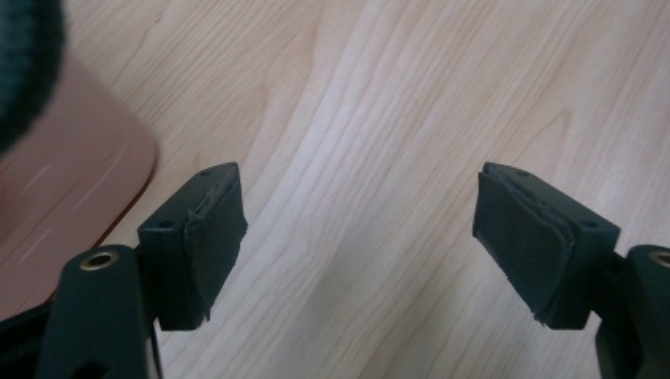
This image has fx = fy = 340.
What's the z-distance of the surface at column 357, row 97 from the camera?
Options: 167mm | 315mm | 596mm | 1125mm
167mm

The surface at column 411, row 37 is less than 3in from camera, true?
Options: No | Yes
No

